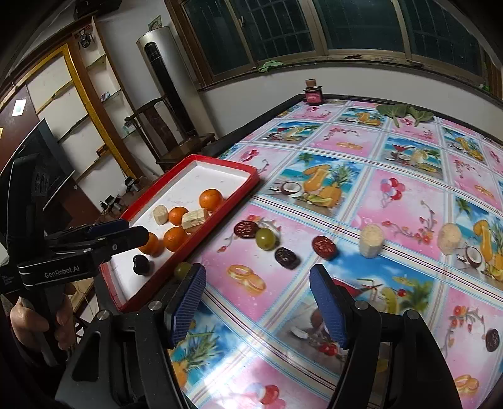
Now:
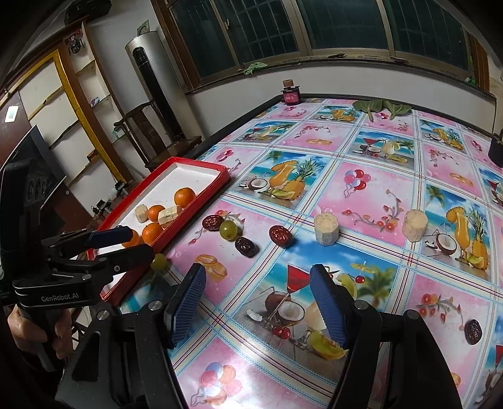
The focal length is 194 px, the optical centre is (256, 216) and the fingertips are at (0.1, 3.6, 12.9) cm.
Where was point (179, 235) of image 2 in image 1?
[205, 241]
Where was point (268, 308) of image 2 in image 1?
[313, 325]
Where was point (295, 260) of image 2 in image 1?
[339, 273]
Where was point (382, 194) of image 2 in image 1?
[417, 205]
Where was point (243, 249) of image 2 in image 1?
[285, 261]
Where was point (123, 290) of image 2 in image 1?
[142, 299]
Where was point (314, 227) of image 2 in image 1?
[358, 239]
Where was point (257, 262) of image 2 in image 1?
[299, 275]
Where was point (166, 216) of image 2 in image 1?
[191, 220]
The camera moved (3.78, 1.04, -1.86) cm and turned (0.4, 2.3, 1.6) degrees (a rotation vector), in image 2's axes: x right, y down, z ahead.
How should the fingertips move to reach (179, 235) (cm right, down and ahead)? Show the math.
In image 1: (205, 241)
Lens distortion: too large to triangulate
Estimated depth ≈ 28.4 cm
Right of the camera ≈ -12.1 cm
Down from the camera ≈ 2.9 cm
Offset = (right, down, depth) - fingertips = (-12.1, 2.9, 28.4) - (0.1, 3.6, 12.9) = (-12.2, -0.7, 15.5) cm
Would the fingertips close on that exact spot? no
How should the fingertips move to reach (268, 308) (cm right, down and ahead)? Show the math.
In image 1: (313, 325)
Lens distortion: too large to triangulate
Estimated depth ≈ 17.2 cm
Right of the camera ≈ 1.1 cm
Down from the camera ≈ 8.9 cm
Offset = (right, down, depth) - fingertips = (1.1, 8.9, 17.2) - (0.1, 3.6, 12.9) = (1.0, 5.3, 4.3) cm
Would the fingertips close on that exact spot? no
